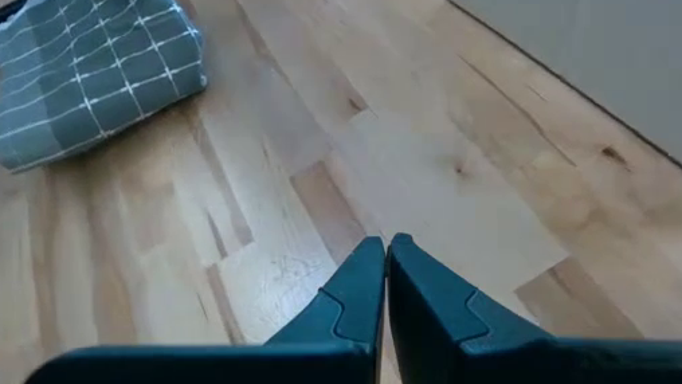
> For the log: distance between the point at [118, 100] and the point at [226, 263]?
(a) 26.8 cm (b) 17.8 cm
(b) 17.8 cm
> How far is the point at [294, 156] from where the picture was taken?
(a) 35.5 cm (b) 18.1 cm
(a) 35.5 cm
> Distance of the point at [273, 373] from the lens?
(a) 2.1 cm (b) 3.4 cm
(b) 3.4 cm
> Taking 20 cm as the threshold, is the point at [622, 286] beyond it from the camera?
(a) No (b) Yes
(b) Yes
